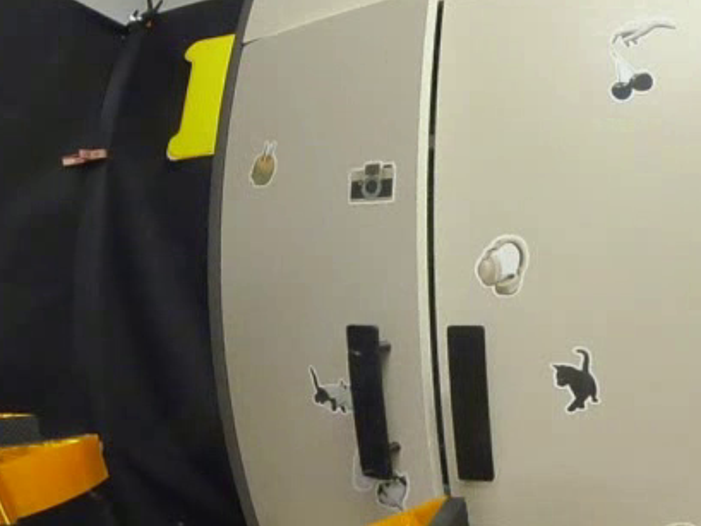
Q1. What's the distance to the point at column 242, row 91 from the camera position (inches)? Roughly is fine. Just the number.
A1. 22

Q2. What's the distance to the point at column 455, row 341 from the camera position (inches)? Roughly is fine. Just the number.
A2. 17

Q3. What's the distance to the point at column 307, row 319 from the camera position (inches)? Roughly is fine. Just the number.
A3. 19

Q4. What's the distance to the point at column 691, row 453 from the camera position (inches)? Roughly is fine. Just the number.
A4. 14

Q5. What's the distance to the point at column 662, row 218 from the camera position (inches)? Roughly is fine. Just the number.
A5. 15

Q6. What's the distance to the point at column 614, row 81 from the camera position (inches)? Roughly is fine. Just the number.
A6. 15

